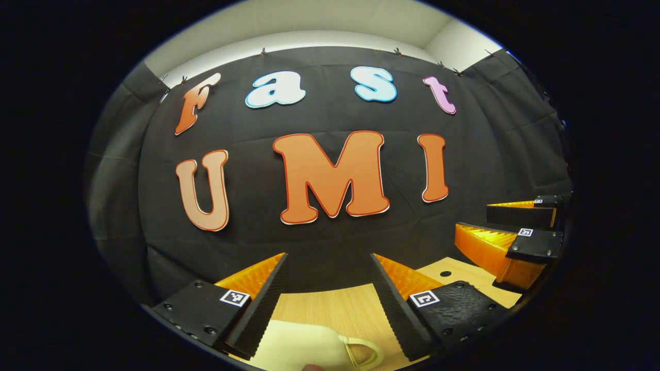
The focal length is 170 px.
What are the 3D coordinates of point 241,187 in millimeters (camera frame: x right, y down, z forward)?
(-300, -5, 511)

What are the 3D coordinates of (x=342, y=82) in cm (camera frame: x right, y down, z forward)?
(6.0, -51.5, 56.5)

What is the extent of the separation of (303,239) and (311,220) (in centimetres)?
9.1

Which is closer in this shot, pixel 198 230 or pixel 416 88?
pixel 198 230

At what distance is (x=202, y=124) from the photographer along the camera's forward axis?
0.473 m

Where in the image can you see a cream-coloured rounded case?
(301, 348)

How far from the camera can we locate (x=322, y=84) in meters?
0.549

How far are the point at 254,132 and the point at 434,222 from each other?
0.855 m

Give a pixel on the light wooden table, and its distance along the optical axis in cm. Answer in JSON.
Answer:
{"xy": [330, 309], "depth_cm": 43.5}

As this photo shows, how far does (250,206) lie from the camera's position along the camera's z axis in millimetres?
520

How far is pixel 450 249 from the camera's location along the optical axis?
613 millimetres

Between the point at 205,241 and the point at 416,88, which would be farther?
the point at 416,88

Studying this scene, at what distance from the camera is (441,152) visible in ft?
1.978

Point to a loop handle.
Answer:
(363, 355)

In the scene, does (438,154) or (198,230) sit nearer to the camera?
(198,230)

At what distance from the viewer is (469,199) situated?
62.9cm

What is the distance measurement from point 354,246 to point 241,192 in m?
0.463

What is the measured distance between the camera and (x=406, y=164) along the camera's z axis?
60.7 centimetres

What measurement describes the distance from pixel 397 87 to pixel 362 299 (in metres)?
1.046

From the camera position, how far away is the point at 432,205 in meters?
0.626
